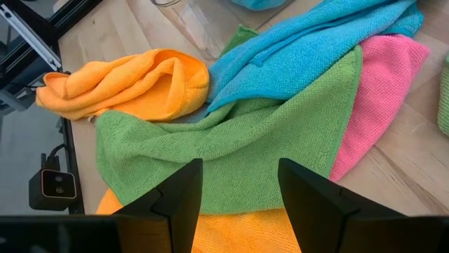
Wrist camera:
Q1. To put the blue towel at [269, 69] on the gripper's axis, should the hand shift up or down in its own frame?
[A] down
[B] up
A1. B

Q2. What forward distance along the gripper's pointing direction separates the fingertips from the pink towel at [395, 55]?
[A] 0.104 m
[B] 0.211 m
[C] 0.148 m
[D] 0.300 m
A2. A

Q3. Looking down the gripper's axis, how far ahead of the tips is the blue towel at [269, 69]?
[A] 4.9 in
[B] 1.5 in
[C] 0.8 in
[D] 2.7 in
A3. A

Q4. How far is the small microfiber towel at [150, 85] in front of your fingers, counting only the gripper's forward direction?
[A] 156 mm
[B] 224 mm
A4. B

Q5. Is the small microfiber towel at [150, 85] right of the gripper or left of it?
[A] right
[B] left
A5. B

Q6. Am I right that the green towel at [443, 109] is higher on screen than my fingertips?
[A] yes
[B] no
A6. A

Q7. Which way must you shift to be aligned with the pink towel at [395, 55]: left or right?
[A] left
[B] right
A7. B

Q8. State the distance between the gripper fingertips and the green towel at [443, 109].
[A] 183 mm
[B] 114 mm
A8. A

